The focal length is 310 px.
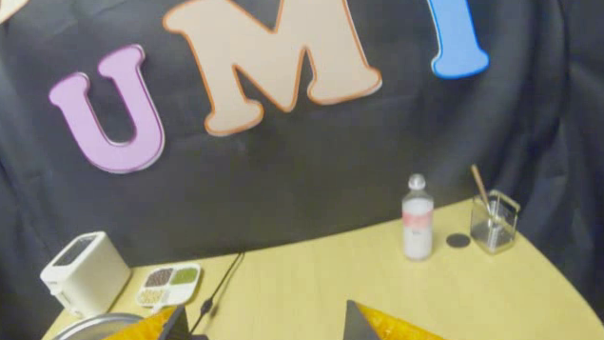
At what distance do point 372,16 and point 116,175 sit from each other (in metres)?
0.703

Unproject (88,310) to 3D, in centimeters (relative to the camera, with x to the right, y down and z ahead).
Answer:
(-46.1, 34.9, 48.4)

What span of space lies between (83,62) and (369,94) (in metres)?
0.649

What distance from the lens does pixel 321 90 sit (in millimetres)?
594

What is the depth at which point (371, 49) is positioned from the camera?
1.876ft

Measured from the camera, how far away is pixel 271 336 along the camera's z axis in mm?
417

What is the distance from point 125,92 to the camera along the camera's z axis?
57.1 cm

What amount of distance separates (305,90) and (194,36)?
0.260 m

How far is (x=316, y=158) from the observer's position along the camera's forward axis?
2.161 feet

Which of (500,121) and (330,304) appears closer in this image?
(330,304)

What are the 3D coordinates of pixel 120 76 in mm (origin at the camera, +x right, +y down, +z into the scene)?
(-390, -242, 557)

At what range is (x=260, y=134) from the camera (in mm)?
632

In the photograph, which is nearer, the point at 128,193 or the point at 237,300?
the point at 237,300

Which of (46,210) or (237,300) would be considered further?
(46,210)

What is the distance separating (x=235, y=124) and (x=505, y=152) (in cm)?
64.6

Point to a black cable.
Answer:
(219, 288)

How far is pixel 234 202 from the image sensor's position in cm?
67.9

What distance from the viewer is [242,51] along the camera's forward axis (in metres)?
0.555
